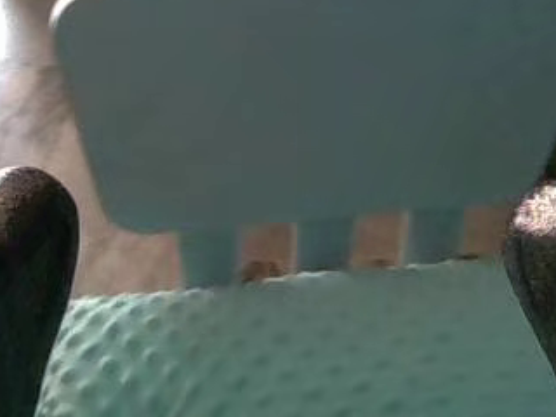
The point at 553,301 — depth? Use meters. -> 0.094 m.
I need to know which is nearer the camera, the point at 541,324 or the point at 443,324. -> The point at 541,324.
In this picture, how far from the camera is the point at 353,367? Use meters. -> 0.451 m.
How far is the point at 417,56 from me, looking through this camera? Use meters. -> 0.481 m.
